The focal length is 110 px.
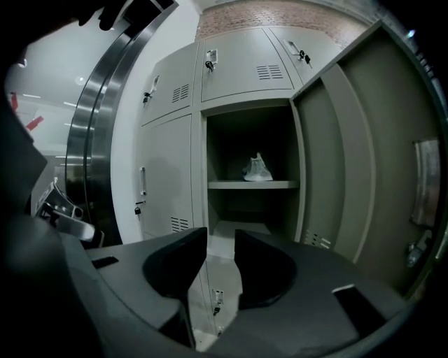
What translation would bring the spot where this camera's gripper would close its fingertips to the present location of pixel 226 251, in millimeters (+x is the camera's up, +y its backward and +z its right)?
(-177, -186, 18)

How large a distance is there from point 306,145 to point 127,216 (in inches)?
26.18

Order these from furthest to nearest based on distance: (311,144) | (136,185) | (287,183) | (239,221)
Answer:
(239,221)
(136,185)
(287,183)
(311,144)

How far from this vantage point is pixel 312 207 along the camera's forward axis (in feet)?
0.62

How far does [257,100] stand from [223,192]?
0.45 m

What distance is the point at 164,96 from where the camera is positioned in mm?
321

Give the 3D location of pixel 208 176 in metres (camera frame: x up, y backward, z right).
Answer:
(0.008, -0.407, -0.055)

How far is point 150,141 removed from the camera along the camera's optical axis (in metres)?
0.34

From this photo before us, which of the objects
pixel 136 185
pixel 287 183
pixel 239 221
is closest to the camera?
pixel 287 183

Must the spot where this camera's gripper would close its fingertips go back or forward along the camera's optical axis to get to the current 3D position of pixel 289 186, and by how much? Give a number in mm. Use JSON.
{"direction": "forward", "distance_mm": 154}

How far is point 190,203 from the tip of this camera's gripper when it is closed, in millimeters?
205

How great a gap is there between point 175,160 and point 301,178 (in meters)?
0.34

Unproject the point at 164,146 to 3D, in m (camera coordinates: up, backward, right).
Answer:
(0.107, -0.317, -0.196)

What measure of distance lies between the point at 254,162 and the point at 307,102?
0.22 m

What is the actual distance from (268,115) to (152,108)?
0.44 metres

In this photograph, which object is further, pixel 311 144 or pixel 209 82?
pixel 209 82

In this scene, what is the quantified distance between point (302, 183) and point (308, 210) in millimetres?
66

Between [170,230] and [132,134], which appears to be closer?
[170,230]

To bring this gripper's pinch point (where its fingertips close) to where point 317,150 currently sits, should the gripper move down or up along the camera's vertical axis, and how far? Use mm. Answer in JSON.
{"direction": "up", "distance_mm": 109}

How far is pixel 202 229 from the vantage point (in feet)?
0.32

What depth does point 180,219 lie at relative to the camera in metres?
0.31

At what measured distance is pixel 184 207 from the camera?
299 mm

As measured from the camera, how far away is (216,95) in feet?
0.85

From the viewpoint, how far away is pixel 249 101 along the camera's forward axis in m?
0.24

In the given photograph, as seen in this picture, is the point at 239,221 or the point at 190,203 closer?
the point at 190,203

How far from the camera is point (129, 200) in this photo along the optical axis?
36.7cm

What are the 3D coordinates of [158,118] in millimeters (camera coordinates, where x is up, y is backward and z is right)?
(226, -329, -245)
